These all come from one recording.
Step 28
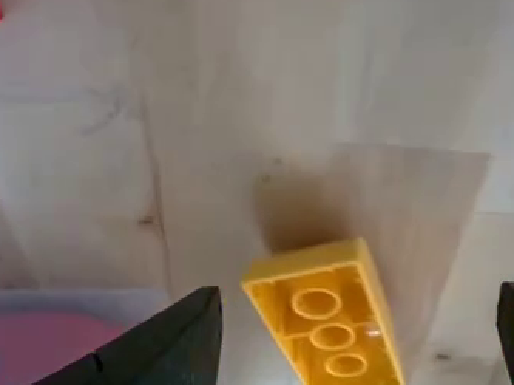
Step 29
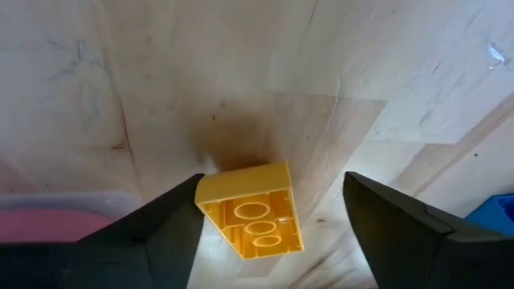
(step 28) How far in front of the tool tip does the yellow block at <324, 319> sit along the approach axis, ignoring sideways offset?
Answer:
About 31 millimeters.
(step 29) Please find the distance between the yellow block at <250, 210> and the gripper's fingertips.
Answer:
About 17 millimeters.
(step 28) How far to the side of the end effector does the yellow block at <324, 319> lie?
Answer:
Left 10 millimeters.
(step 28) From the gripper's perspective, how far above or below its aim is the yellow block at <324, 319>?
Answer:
Down 20 millimeters.
